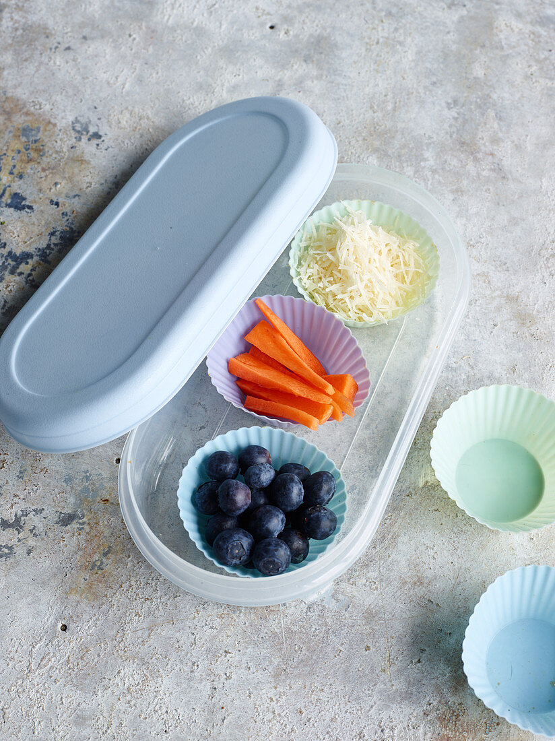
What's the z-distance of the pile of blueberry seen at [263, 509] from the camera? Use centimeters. 33.3 centimetres.
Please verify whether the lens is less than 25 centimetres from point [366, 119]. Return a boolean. False
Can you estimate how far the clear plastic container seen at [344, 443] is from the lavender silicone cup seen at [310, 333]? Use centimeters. 5.3 centimetres.
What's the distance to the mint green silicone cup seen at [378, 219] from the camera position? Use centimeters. 41.1 centimetres.
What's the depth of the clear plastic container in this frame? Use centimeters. 37.5 centimetres.
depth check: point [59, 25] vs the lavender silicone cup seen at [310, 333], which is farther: Point [59, 25].
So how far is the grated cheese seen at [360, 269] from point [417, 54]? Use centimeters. 16.6 centimetres.
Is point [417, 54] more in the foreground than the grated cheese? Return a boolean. False
